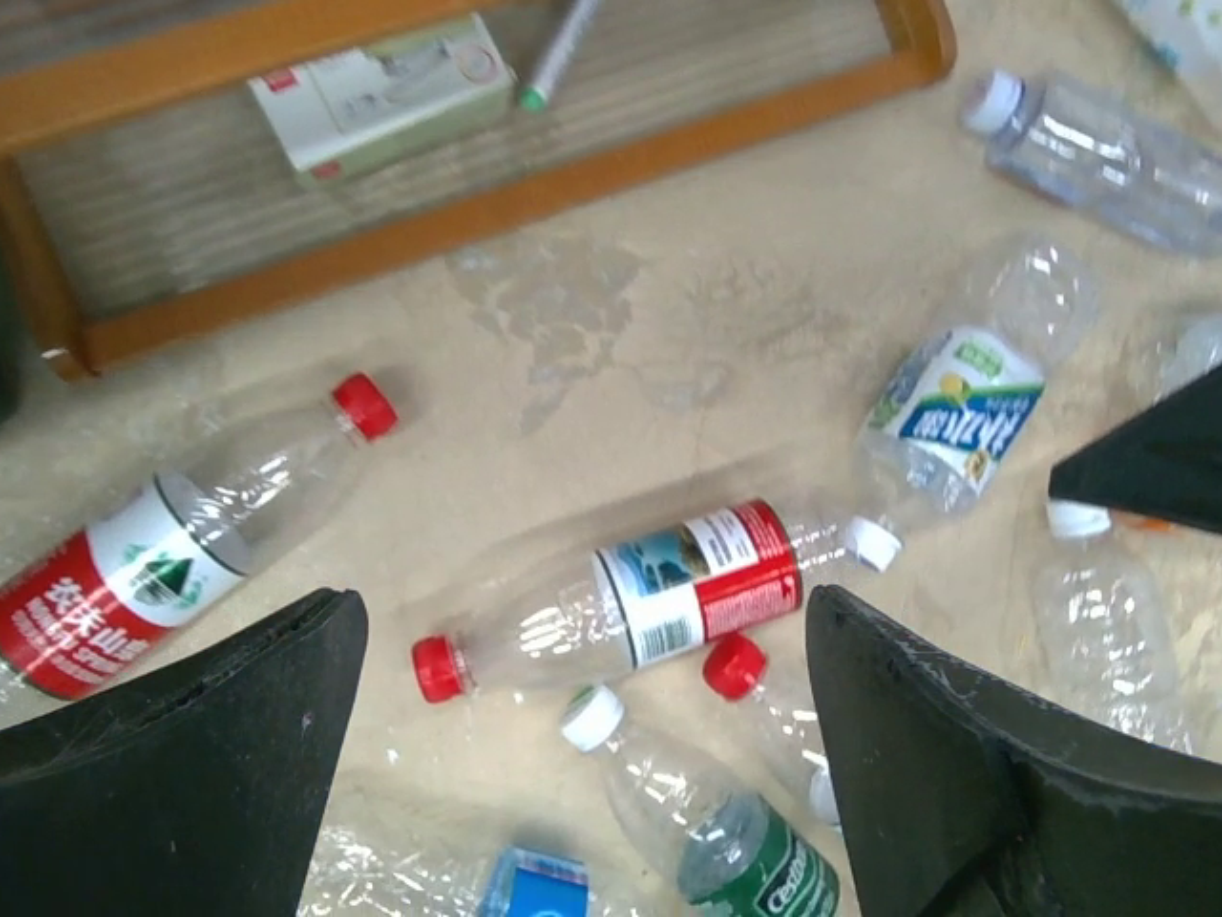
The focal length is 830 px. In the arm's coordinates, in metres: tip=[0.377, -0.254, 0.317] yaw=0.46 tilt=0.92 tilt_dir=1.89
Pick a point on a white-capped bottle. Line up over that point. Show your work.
White-capped bottle: pixel (705, 830)
Where the gripper would land: (503, 544)
Gap right in the picture ≈ 0.098 m
Gap up in the picture ≈ -0.138 m
Picture right, in the arm's axes = (cos(yaw), sin(yaw)) = (cos(0.46), sin(0.46)) = (0.896, 0.444)
Picture up, in the arm's axes = (-sin(yaw), cos(yaw)) = (-0.444, 0.896)
Move = gap right × picture right + gap up × picture up = 0.098 × (0.896, 0.444) + (-0.138) × (-0.444, 0.896) = (0.149, -0.080) m
Goal = tip + move = (0.377, -0.254) + (0.149, -0.080) = (0.526, -0.334) m
Length of the move = √(0.149² + (-0.080)²) = 0.169 m
Lined up before moving (within 0.02 m)? 0.169 ≥ 0.02, so no
